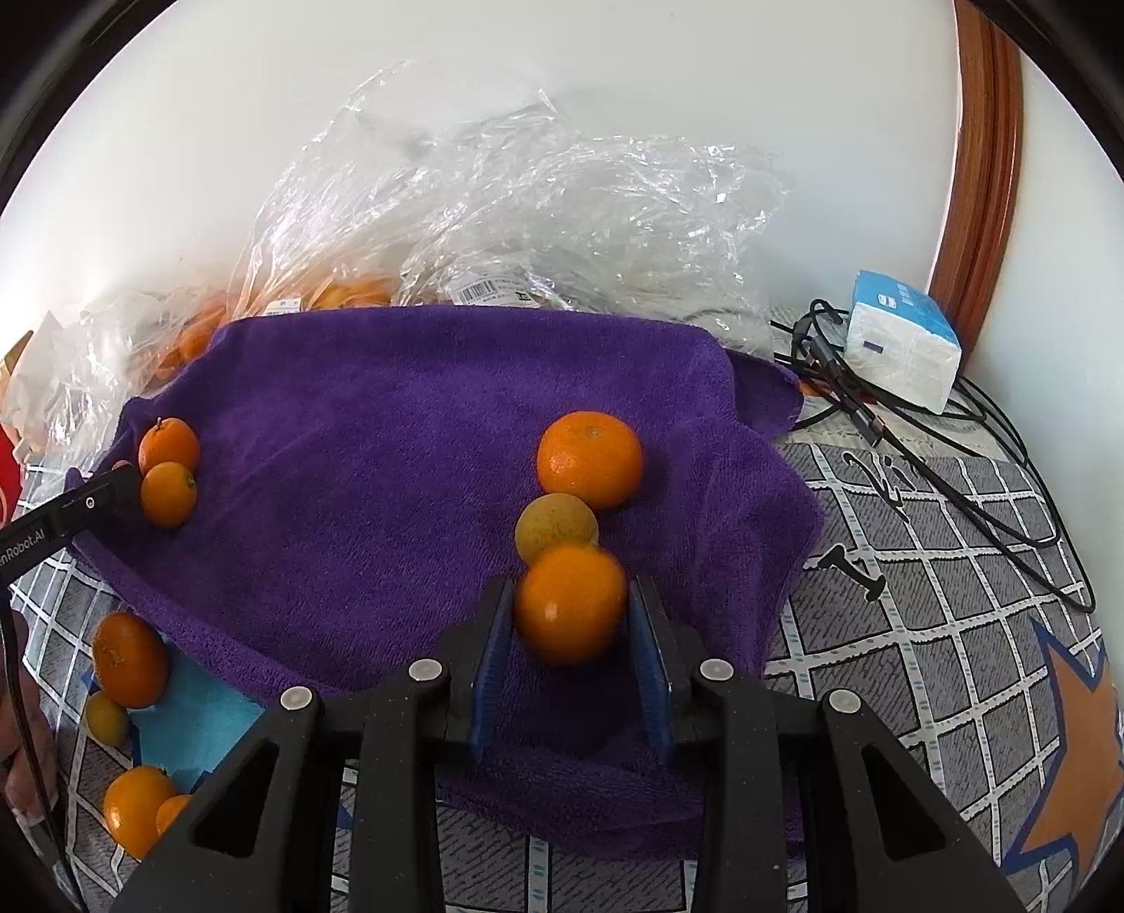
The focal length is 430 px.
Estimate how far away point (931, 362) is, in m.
0.209
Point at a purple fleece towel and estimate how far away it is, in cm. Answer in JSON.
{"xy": [364, 477], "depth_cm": 17.6}
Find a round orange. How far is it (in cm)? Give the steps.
Location: (591, 454)
Endpoints: (541, 439), (641, 477)
Apparent size = sqrt((641 - 541)**2 + (477 - 439)**2) = 107 px
True size ~ 3.9 cm
Distance = focal length * true size / apparent size = 430 * 3.9 / 107 = 15.7 cm
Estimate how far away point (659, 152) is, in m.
0.211
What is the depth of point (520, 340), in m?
0.222
